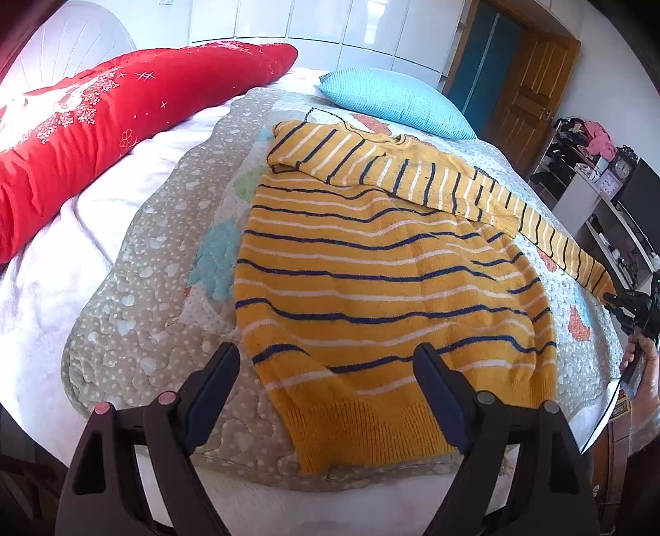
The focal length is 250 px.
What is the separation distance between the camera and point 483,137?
2.433 m

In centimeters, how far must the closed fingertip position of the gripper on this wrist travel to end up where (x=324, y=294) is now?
7.1

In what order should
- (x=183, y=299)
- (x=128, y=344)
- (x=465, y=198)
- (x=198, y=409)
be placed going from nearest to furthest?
(x=198, y=409) < (x=128, y=344) < (x=183, y=299) < (x=465, y=198)

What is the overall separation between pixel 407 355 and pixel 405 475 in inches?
3.53

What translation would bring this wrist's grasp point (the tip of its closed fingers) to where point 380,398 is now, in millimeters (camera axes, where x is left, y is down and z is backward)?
(-35, 44, -16)

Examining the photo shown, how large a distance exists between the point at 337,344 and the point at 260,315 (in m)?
0.058

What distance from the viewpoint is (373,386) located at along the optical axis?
6.08 inches

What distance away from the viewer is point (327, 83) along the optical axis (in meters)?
0.458

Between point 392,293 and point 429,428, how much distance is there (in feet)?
0.380

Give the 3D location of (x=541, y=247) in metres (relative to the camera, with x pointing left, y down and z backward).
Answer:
(-0.386, -0.052, -0.330)

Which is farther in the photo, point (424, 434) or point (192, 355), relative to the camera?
point (192, 355)

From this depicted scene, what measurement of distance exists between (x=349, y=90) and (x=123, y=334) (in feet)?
2.019

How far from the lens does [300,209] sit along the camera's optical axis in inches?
10.33

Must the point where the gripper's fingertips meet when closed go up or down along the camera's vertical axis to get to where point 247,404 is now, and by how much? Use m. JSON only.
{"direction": "down", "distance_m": 0.046}

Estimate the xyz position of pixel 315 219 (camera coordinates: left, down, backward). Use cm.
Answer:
(1.1, -5.8, -25.6)

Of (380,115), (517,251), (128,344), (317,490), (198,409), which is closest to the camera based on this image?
(198,409)

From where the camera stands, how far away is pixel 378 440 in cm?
11.7

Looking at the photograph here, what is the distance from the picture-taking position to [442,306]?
199 mm

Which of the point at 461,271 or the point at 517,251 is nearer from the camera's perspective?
the point at 461,271

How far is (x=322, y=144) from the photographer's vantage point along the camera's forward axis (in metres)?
0.313

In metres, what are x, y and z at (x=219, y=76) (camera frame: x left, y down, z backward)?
(0.249, -0.464, -0.411)

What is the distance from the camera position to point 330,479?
0.387 ft

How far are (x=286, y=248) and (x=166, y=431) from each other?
0.613ft

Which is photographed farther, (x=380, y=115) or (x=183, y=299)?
(x=380, y=115)

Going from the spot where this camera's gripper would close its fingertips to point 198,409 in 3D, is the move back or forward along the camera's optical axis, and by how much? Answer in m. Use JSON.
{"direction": "back", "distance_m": 0.063}

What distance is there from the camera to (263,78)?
0.596m

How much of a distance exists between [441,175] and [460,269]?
170 mm
